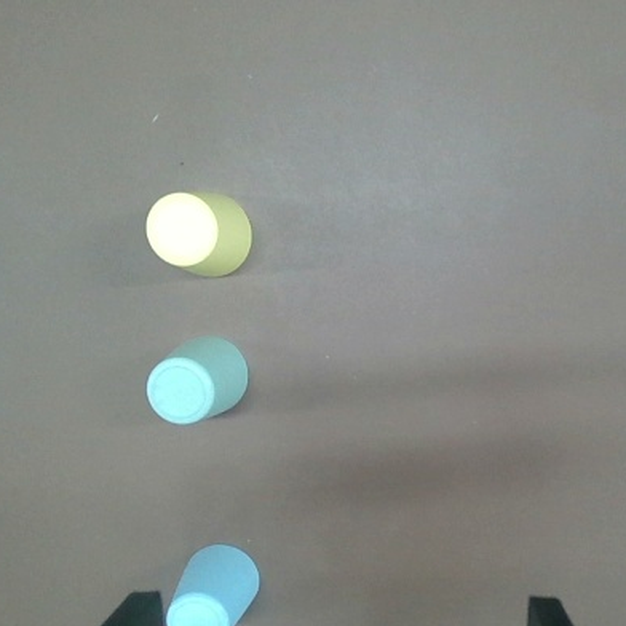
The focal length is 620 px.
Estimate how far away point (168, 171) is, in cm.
55.4
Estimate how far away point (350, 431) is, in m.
0.60
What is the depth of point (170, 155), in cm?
55.2
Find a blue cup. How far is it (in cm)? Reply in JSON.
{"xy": [219, 583], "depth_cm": 56.6}
